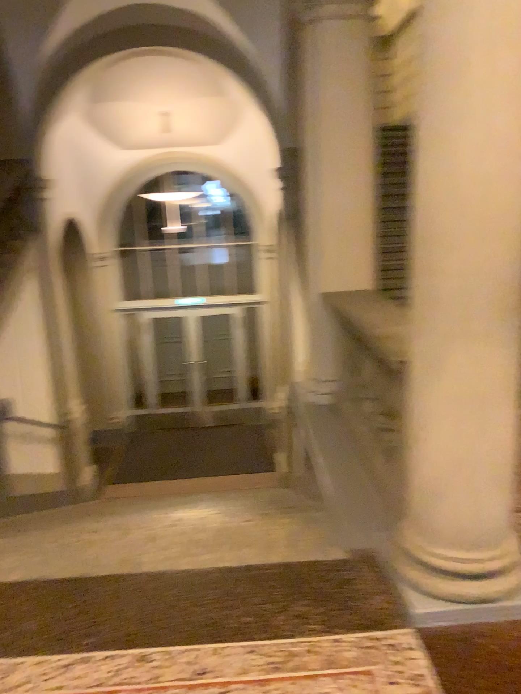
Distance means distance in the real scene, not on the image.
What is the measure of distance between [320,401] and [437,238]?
2550mm

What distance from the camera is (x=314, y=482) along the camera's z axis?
3.47 metres

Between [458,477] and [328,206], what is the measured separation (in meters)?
2.67

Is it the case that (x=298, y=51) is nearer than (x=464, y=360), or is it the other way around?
(x=464, y=360)

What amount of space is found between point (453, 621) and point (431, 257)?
1.29 m

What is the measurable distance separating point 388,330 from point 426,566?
0.92 m

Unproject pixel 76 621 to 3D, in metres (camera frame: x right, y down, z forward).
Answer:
(-0.69, 1.06, 2.17)

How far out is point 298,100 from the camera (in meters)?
4.12

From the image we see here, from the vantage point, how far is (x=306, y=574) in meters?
2.38

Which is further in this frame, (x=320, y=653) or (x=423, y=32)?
(x=320, y=653)

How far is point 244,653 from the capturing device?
6.49 ft

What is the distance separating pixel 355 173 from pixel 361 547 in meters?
2.74

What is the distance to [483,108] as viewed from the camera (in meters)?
1.80

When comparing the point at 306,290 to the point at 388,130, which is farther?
the point at 306,290

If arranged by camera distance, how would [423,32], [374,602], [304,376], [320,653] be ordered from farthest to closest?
[304,376] > [374,602] > [320,653] > [423,32]

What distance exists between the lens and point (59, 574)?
2.44 meters

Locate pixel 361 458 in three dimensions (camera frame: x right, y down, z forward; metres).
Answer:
(0.55, 0.64, 3.10)

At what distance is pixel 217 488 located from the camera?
4562mm

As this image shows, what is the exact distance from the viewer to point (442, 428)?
6.66 feet

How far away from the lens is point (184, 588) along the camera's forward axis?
232cm

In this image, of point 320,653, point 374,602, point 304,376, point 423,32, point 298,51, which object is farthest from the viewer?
point 304,376

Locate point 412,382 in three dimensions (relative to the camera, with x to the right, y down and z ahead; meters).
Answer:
(0.55, 0.15, 2.05)

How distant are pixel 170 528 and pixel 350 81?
320cm
